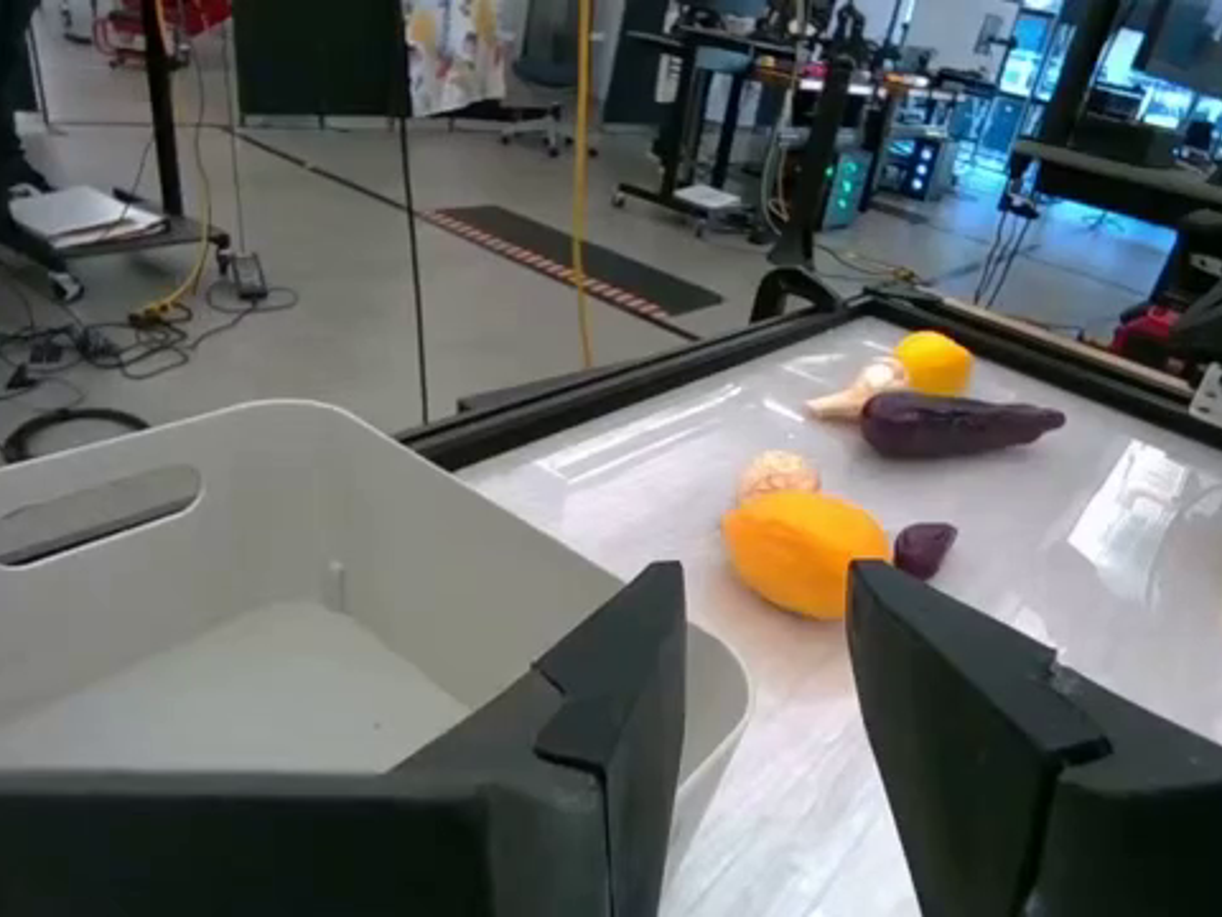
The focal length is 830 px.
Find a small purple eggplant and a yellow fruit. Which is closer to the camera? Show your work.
Small purple eggplant: at (915, 424), depth ≈ 50.2 cm
Yellow fruit: at (795, 533), depth ≈ 34.8 cm
Compare the depths: 34.8 < 50.2
Closer to the camera: yellow fruit
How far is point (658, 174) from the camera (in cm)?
537.2
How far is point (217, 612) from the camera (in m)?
0.285
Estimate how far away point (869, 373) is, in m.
0.552
